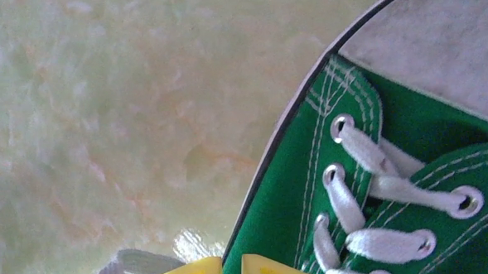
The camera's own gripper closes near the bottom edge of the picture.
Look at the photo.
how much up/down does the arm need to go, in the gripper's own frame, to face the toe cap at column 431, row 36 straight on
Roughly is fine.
6 centimeters up
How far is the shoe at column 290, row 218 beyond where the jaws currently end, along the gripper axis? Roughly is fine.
about 3 centimeters
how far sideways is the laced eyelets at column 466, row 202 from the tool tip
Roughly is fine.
6 centimeters to the right
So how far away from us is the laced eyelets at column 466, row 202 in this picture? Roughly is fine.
about 9 centimeters
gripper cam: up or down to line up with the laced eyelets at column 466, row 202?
up
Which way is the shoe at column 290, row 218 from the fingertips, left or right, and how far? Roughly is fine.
2 centimeters to the right
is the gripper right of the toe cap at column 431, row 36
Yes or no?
no
